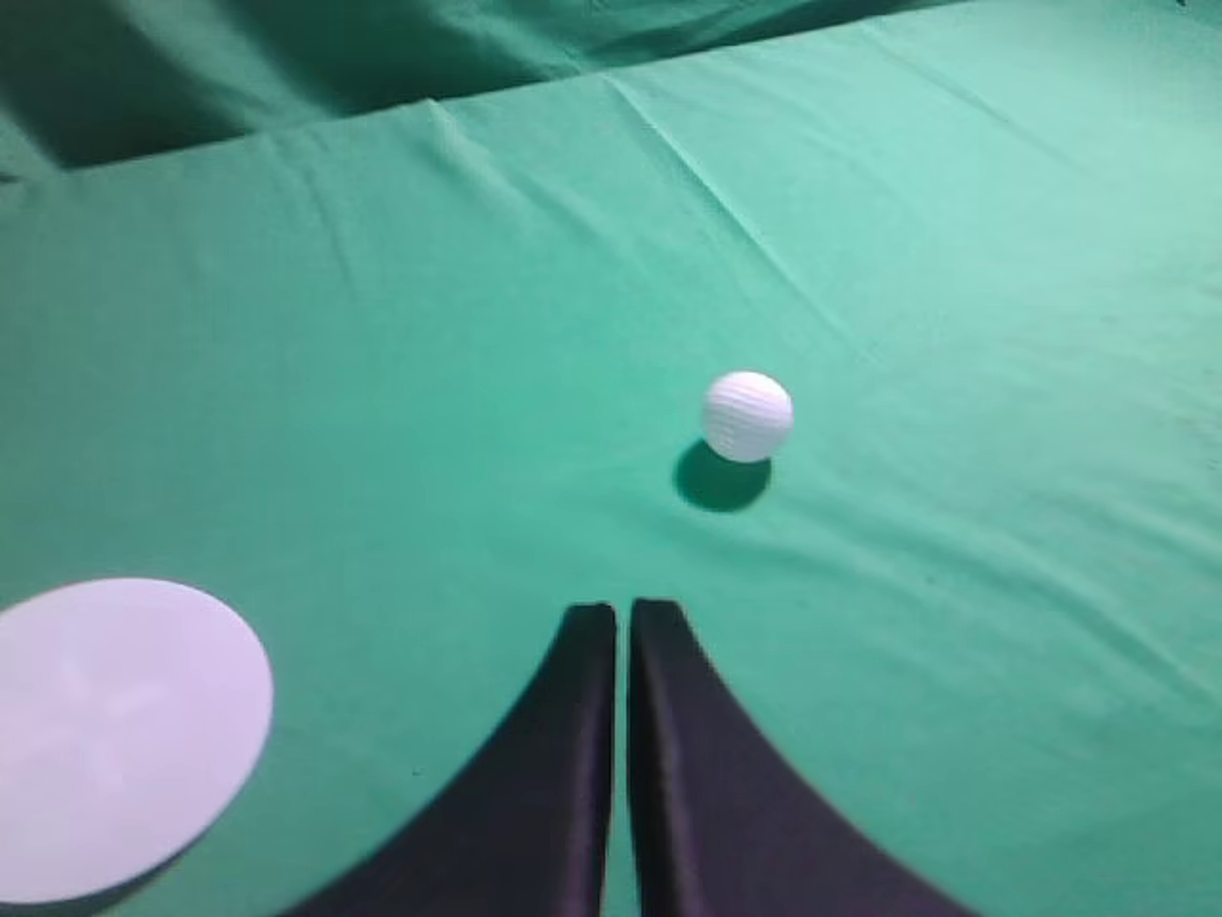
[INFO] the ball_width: 3.4 centimetres
